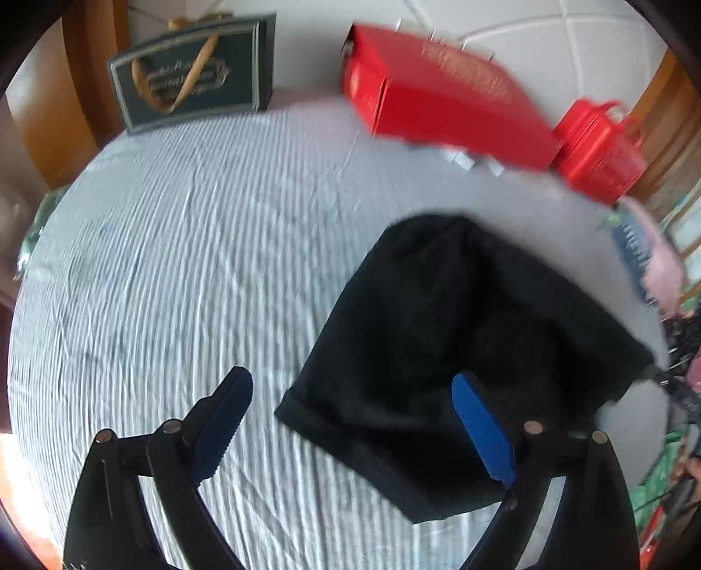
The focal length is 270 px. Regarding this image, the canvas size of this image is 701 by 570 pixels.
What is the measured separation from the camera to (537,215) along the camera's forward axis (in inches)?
13.93

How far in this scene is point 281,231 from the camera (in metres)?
0.26

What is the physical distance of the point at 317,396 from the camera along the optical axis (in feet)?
0.55

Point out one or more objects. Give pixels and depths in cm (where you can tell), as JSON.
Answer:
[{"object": "dark gift bag", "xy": [193, 83]}, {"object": "red case", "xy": [600, 145]}, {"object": "black garment", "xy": [456, 347]}, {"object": "long red box", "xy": [443, 97], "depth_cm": 25.7}, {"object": "pale striped bedsheet", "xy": [184, 272], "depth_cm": 22.3}]

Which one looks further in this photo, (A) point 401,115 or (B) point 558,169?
(B) point 558,169

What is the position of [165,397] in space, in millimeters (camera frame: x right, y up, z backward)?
(-157, -88, -176)

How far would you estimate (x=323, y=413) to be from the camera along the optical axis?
0.17m

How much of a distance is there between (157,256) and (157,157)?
0.19 meters

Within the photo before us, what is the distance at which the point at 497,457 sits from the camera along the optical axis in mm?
63

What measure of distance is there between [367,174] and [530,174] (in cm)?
36.3

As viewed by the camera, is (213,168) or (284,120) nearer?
(213,168)

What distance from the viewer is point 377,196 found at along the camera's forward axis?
0.979ft

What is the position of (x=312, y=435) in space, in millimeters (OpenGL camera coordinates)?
(-26, -97, -165)

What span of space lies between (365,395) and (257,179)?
25.8 cm

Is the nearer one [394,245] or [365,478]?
[365,478]

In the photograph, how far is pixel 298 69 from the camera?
0.45m

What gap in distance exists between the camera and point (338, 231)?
10.58 inches

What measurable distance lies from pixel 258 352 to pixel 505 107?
0.44 metres
